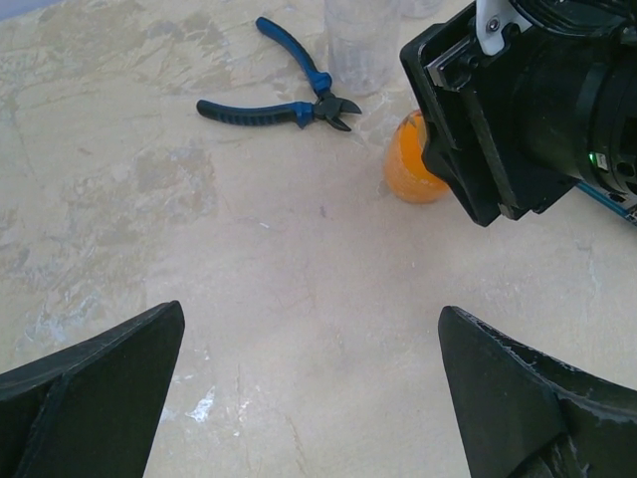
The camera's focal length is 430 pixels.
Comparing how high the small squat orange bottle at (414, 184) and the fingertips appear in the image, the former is higher.
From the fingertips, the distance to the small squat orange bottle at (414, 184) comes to 195 mm.
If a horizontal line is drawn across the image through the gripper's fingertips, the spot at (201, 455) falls below it.
